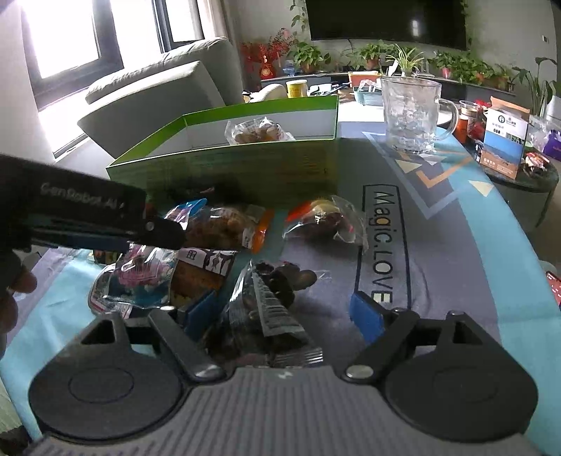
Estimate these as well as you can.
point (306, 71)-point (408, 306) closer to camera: point (408, 306)
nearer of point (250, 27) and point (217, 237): point (217, 237)
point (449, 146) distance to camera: 320 mm
